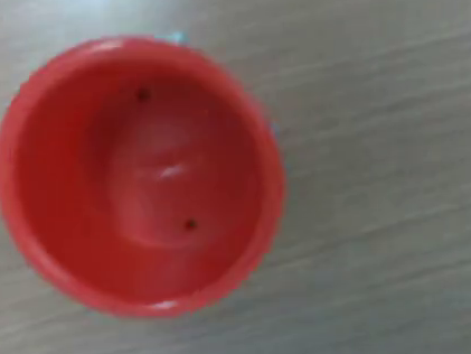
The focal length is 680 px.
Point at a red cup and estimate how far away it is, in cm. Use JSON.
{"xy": [140, 171], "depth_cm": 29.6}
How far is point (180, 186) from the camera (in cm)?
29.7
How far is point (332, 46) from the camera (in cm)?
28.7
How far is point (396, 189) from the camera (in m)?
0.299
